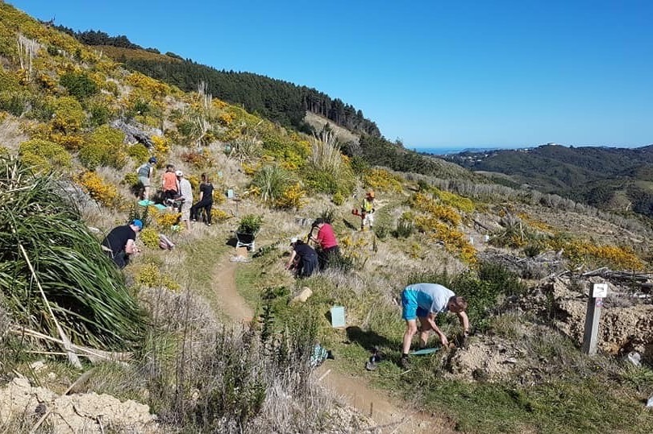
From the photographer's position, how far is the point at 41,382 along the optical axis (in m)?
3.35

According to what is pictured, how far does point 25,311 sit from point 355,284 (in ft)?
18.6

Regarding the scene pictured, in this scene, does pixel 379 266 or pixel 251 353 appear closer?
pixel 251 353

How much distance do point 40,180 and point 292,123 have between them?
6614 centimetres

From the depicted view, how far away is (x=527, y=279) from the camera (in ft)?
40.6

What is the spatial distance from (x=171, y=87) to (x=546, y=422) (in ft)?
90.4

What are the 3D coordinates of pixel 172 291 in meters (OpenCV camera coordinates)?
(-2.25, 1.09, 6.72)

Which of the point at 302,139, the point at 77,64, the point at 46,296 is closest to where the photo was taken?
the point at 46,296

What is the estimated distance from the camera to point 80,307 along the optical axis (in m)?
4.03

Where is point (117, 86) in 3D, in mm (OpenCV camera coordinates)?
(-9591, -5988, 21031)

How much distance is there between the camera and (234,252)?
37.1 feet

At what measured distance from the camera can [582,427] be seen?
14.8ft

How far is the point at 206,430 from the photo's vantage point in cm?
322

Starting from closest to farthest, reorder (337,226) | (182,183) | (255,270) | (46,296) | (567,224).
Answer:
(46,296), (255,270), (182,183), (337,226), (567,224)

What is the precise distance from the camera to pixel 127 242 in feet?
24.4

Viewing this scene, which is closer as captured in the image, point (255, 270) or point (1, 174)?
point (1, 174)

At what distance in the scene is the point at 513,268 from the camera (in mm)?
12883

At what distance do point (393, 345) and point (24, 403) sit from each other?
478 cm

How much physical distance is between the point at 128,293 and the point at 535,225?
2570cm

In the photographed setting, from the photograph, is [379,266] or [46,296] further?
[379,266]

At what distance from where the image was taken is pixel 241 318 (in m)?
7.43

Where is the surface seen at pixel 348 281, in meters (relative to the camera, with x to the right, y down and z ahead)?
(0.42, 1.21, 8.62)

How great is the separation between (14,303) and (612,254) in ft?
63.6
